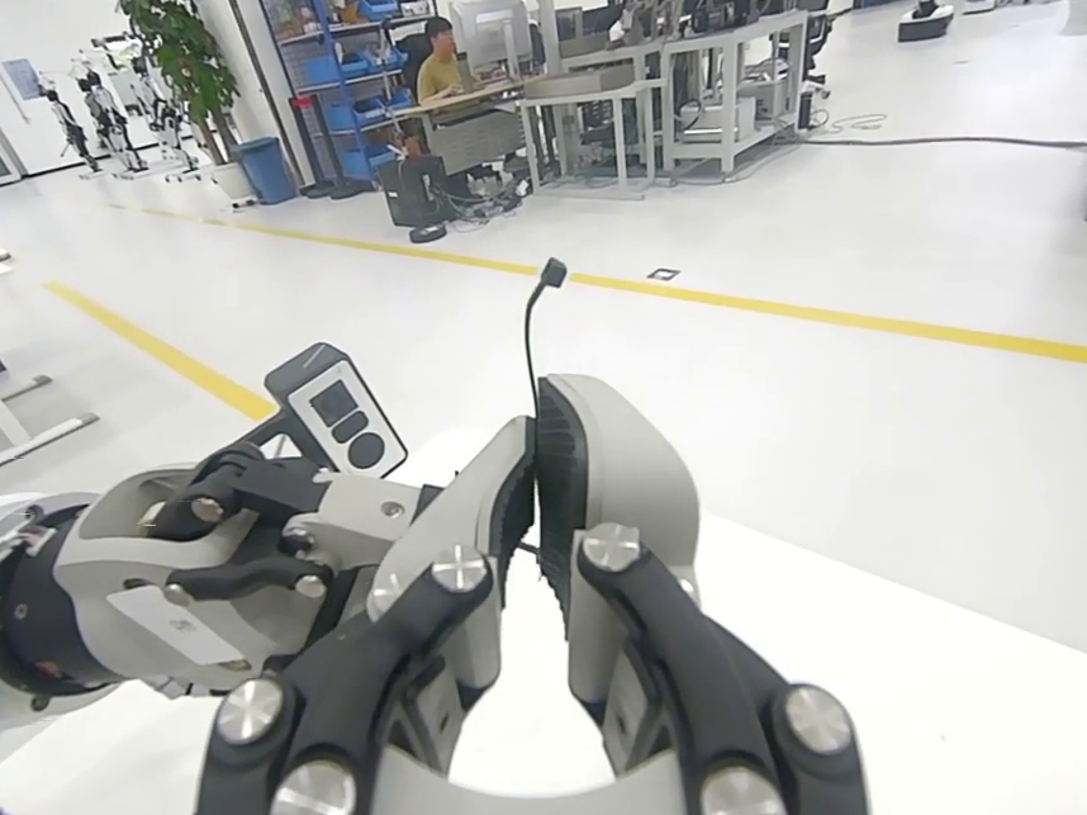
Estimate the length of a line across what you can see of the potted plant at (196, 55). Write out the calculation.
Actual size ≈ 53.1 cm
Edges: (164, 76), (218, 42)
Apparent size = √((218 − 164)² + (76 − 42)²) = 64 px
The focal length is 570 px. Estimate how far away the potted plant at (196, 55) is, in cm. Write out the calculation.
Depth = focal length × actual size ÷ apparent size = 570 × 53.1 ÷ 64 = 472.9 cm
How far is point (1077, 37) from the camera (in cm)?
464.3
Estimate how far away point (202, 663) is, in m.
0.19
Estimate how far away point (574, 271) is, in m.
2.87
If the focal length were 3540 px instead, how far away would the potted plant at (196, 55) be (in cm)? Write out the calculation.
Depth = focal length × actual size ÷ apparent size = 3540 × 53.1 ÷ 64 = 2937.1 cm
